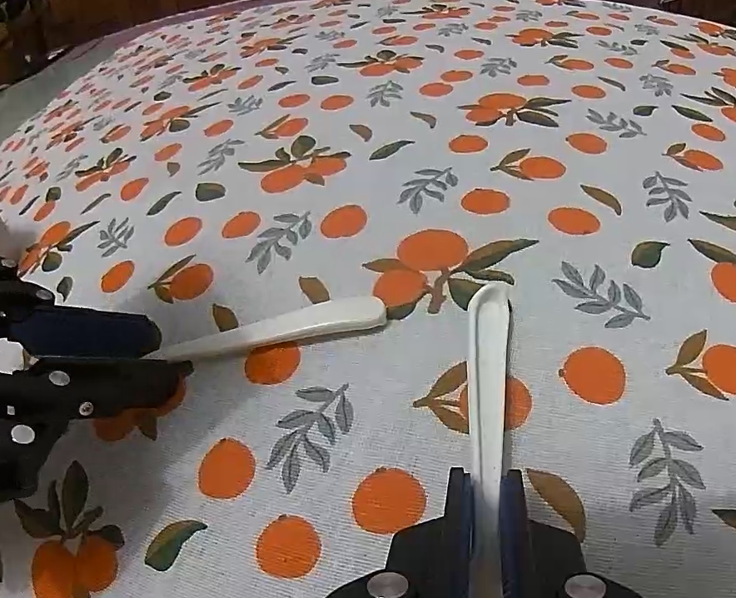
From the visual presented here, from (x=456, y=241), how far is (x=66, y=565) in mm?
194

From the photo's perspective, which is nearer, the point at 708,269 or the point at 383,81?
the point at 708,269

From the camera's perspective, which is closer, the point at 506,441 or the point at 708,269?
the point at 506,441

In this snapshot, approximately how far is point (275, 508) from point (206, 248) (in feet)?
0.439

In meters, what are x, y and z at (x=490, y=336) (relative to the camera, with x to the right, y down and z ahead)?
(0.040, 0.012, 0.165)

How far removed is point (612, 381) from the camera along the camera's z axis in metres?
0.147

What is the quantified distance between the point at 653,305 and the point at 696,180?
0.315 feet

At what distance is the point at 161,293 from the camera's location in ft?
0.722

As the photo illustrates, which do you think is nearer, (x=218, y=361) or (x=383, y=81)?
(x=218, y=361)

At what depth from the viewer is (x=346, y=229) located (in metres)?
0.222

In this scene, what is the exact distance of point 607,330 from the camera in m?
0.161

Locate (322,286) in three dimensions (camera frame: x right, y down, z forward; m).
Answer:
(-0.018, -0.005, 0.200)

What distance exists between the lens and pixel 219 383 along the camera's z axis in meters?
0.178

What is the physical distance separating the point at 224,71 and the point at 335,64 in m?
0.115

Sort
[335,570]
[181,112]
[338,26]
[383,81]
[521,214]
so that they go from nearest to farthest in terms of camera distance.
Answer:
1. [335,570]
2. [521,214]
3. [383,81]
4. [181,112]
5. [338,26]

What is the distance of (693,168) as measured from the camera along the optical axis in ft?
0.709

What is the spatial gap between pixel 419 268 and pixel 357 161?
90 mm

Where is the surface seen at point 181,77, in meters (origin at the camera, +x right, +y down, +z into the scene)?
(-0.187, -0.210, 0.437)

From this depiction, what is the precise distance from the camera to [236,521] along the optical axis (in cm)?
14.1

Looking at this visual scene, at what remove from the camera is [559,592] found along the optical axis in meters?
0.067

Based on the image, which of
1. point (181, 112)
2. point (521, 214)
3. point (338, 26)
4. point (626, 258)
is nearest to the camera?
point (626, 258)

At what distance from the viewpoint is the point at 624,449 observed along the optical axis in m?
0.131

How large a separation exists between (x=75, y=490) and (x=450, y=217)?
0.186m
